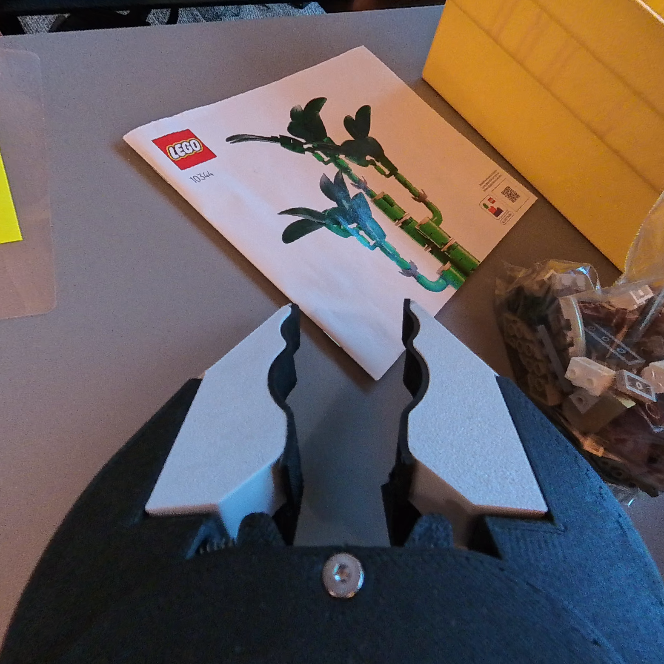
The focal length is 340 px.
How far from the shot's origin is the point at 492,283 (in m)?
0.204

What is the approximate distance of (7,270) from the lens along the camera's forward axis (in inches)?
5.86

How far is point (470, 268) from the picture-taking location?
0.203 m

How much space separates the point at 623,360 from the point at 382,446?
0.108m

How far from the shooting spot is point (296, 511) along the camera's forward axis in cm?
13.5

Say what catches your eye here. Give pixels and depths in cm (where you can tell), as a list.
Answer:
- clear bag (634, 374)
- booklet (329, 210): 19.6 cm

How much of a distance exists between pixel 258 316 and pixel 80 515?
10.8cm

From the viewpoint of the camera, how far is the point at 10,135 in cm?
17.2

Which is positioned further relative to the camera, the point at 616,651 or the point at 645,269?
the point at 645,269

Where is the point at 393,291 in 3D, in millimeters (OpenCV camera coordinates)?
(35, -22, 184)

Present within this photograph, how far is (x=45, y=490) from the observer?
0.405 ft

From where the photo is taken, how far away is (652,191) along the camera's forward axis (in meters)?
0.184

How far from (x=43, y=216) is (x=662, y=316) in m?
0.272

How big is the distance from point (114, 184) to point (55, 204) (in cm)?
2.6

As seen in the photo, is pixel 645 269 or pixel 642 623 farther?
pixel 645 269

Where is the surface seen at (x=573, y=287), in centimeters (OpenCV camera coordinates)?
(12.0, -2.2, 16.2)

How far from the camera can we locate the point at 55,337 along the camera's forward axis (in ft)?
0.468
